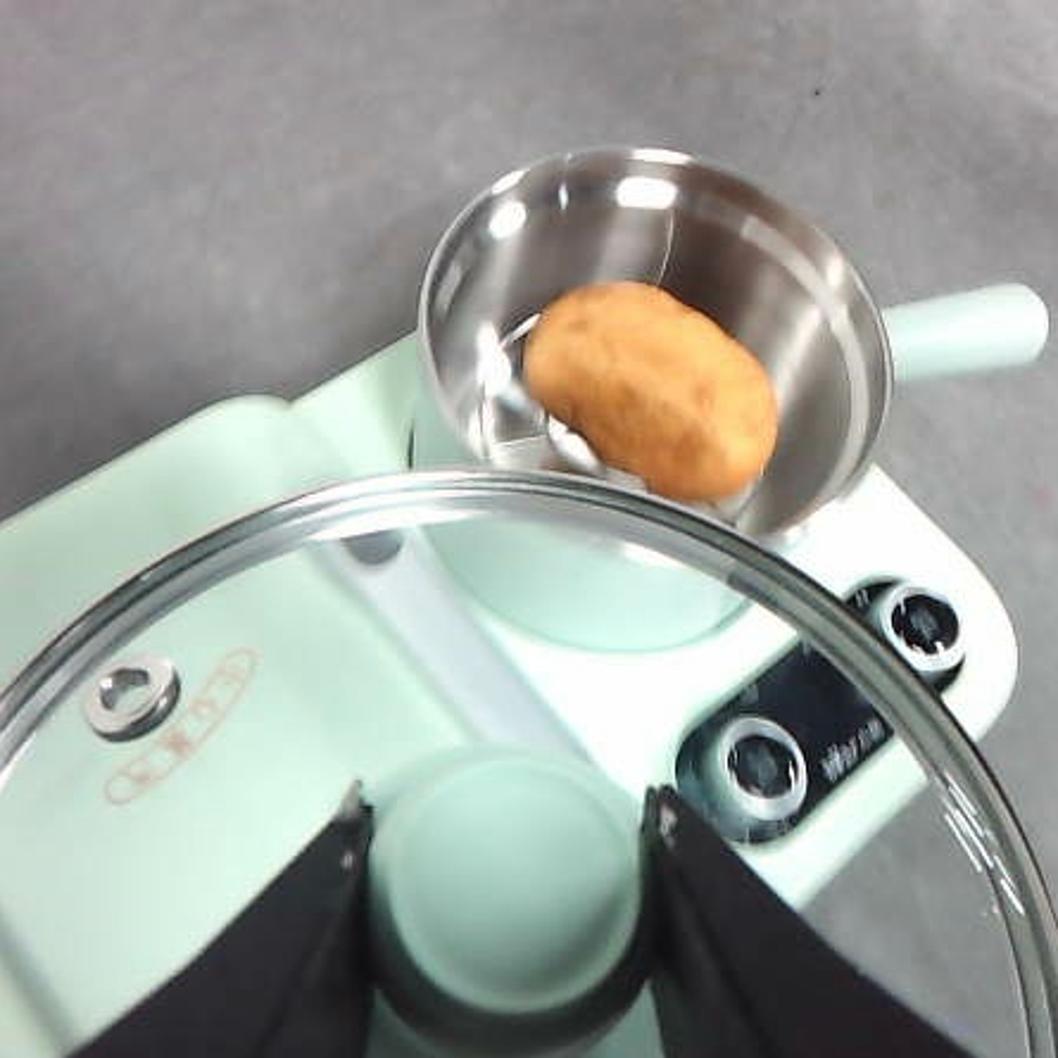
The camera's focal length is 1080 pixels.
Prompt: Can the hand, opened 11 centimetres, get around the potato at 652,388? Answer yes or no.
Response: yes

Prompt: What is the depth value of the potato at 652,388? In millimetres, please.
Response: roughly 351 millimetres

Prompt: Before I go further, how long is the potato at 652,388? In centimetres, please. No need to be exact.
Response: roughly 9 centimetres

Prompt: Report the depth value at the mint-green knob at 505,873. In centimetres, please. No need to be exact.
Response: roughly 10 centimetres

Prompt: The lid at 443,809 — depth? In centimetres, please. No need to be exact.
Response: roughly 11 centimetres

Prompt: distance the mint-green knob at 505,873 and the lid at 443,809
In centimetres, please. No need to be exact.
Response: roughly 1 centimetre

